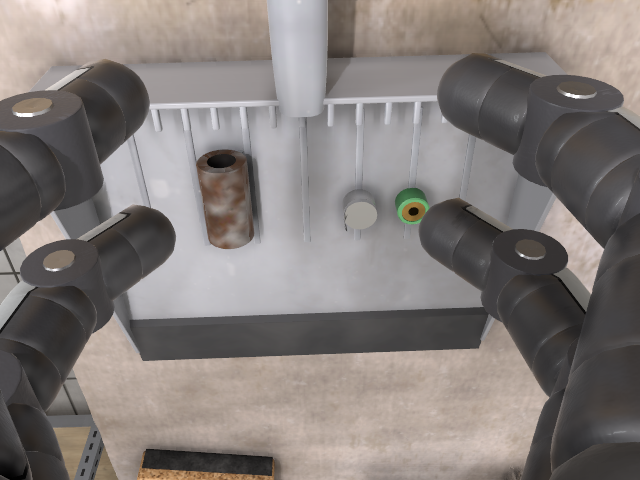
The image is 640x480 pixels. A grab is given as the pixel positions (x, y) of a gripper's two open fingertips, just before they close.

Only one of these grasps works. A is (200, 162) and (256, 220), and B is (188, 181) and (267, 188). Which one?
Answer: B

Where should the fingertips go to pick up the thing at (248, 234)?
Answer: [[186, 193], [272, 191]]

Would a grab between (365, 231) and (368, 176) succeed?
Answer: Yes

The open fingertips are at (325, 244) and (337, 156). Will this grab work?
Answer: No

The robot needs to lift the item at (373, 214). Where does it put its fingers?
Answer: [[360, 236], [362, 170]]

